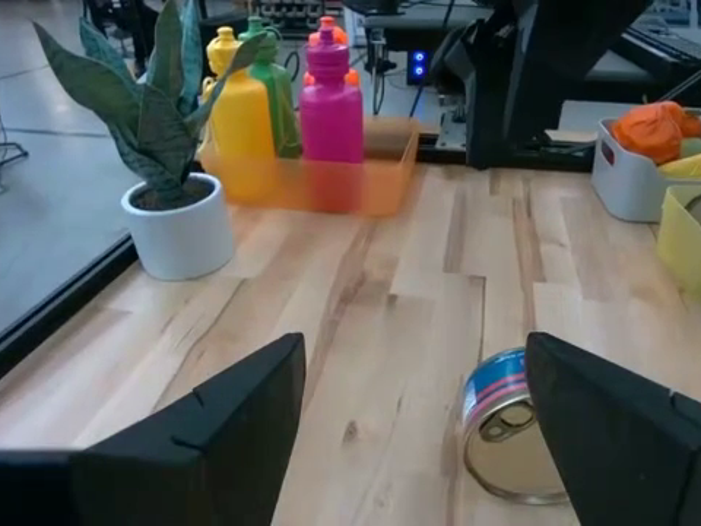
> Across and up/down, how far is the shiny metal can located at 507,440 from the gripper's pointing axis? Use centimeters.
right by 5.9 and down by 11.6
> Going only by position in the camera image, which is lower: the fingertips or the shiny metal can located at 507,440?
the shiny metal can located at 507,440
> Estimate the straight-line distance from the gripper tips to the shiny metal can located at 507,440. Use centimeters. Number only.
16.9
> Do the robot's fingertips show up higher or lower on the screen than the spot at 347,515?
higher
